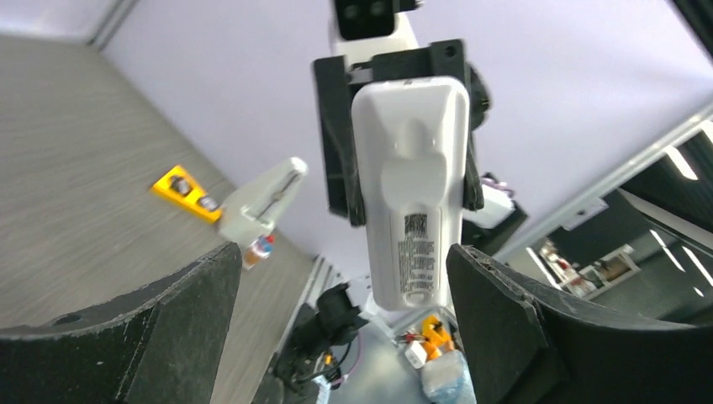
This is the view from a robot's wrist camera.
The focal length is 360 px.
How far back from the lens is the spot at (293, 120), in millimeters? 859 millimeters
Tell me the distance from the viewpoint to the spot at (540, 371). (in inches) 3.1 inches
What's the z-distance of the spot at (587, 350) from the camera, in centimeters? 6.2 centimeters
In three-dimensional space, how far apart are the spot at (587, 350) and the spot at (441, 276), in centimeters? 12.4 centimeters
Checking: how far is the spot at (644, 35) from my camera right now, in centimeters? 73.9 centimeters
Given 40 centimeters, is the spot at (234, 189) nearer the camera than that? no
